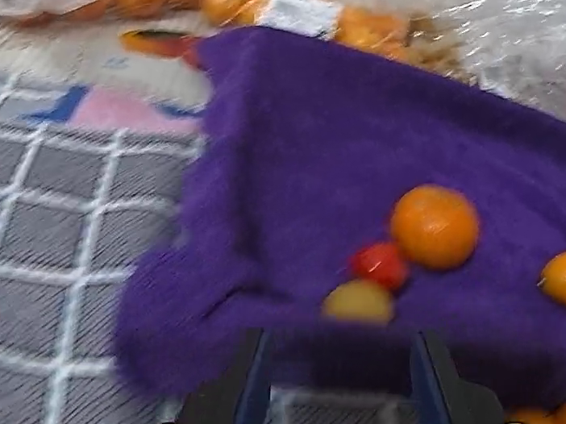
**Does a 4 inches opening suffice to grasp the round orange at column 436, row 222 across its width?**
Yes

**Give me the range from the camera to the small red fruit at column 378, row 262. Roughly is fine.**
Roughly 8 inches

